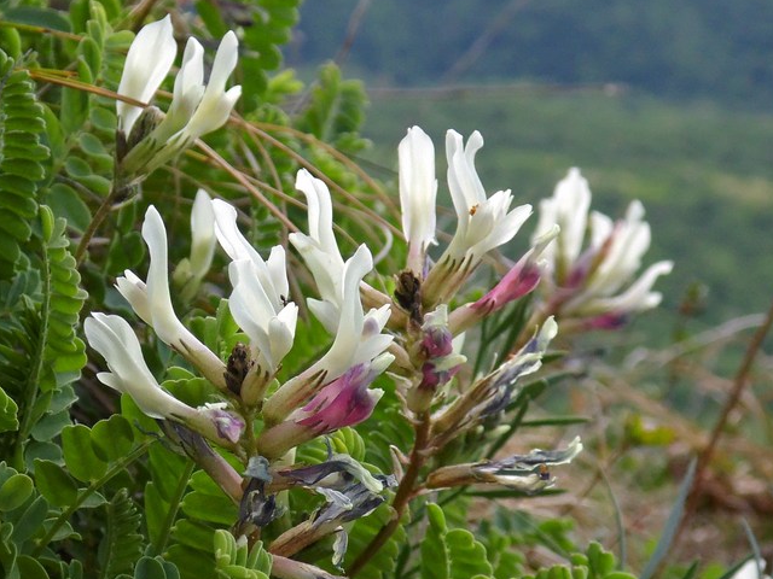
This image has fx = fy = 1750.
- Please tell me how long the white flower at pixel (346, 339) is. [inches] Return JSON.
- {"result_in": 0.9}
